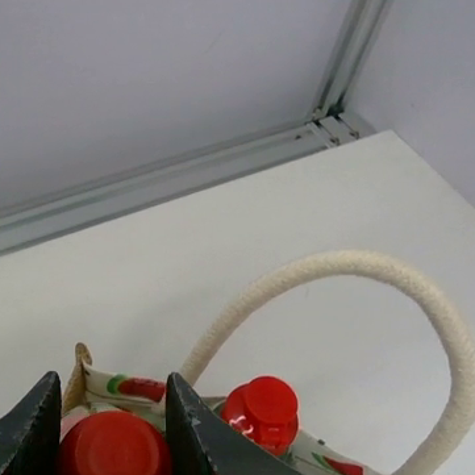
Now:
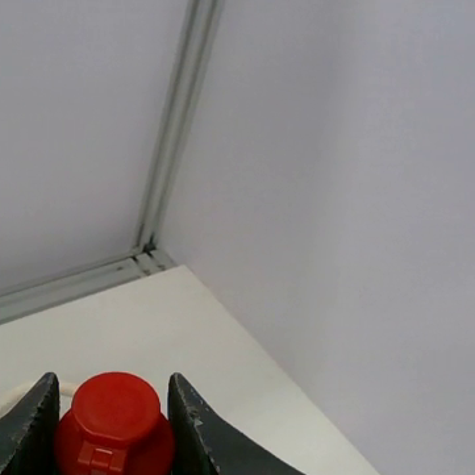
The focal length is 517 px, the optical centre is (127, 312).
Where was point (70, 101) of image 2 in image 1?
out of view
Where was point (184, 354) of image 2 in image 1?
[398, 254]
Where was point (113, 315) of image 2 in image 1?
[293, 198]
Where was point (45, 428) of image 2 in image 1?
on the gripper
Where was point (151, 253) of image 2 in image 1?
[340, 116]
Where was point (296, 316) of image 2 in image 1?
out of view
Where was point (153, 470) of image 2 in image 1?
moved
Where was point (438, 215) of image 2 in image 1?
out of view
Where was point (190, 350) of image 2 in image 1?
[406, 249]
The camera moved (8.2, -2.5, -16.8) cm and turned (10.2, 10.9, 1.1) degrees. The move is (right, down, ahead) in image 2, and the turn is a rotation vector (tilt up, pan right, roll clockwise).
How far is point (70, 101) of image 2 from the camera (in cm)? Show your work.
Match in image 1: out of view, so can't triangulate
Depth ~ 61.4 cm
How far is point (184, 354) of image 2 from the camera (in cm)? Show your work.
Match in image 1: (398, 254)
Lens distortion: small
With the camera's turn undone = (398, 254) rotated by (-10.2, -10.9, -1.1) degrees = (281, 344)
Parallax in x = 281 - 184 = 97 px
Pixels from centre = 281 - 127 = 154 px
Depth = (focal length * move right - pixels from centre * move ahead) / parallax = (517 * 8.2 - 154 * (-16.8)) / 97 = (4239.4 - (-2587.2)) / 97 = 6826.6 / 97 = 70.4 cm
